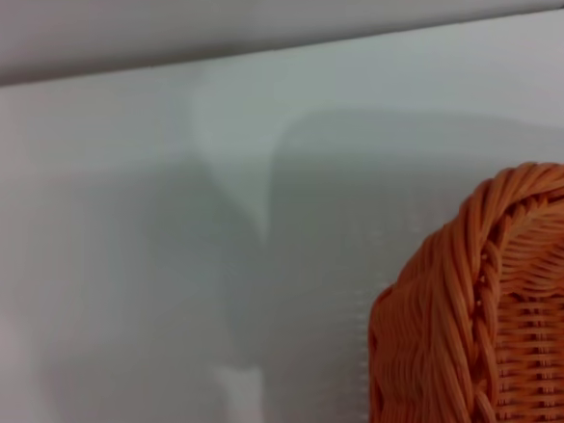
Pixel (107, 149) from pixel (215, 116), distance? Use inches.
2.4 inches
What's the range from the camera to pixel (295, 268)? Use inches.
12.3 inches
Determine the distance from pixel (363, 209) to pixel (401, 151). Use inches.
1.6 inches
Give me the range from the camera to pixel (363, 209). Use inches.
12.8 inches
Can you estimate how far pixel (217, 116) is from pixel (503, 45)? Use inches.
6.9 inches
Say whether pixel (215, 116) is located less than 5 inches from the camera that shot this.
nope
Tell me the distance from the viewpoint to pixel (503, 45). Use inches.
13.8 inches
